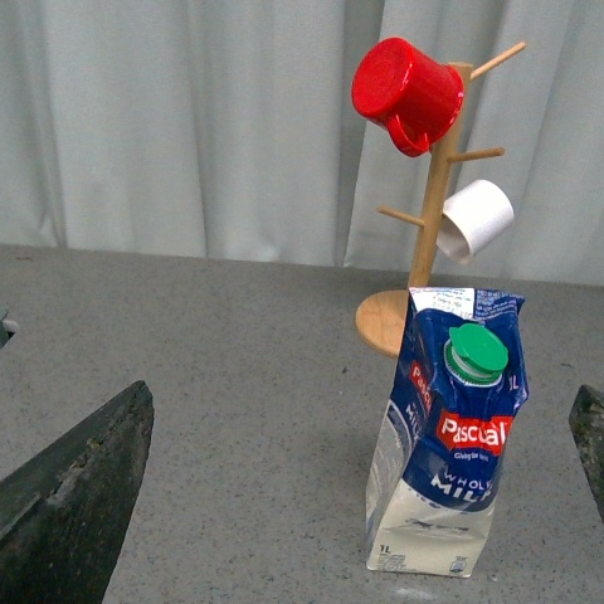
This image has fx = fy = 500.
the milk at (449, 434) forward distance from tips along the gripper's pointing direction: 0.108 m.
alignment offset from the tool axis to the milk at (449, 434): 0.059 m right; 0.114 m down.
